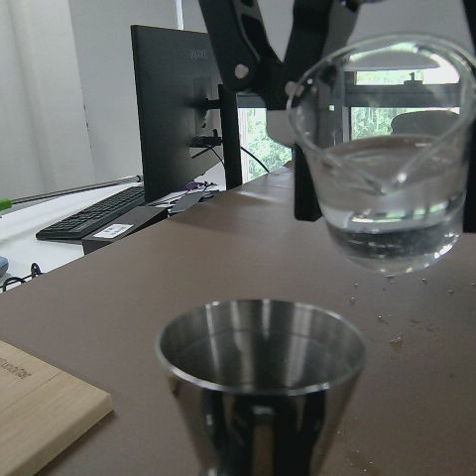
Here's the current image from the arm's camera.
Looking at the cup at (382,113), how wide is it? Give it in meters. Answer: 0.048 m
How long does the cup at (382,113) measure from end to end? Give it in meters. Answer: 0.067 m
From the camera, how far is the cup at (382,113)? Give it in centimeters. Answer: 12.9 cm
